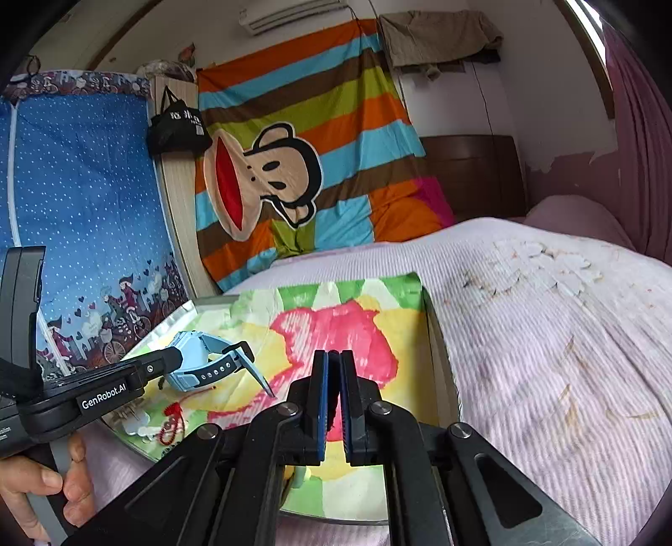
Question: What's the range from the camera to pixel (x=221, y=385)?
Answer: roughly 23 cm

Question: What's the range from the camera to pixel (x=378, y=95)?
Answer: roughly 112 cm

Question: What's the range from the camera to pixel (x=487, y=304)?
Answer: roughly 23 cm

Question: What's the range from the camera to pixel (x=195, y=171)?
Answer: roughly 121 cm

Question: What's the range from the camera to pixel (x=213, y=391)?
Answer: roughly 22 cm

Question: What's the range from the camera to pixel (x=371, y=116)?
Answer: roughly 115 cm

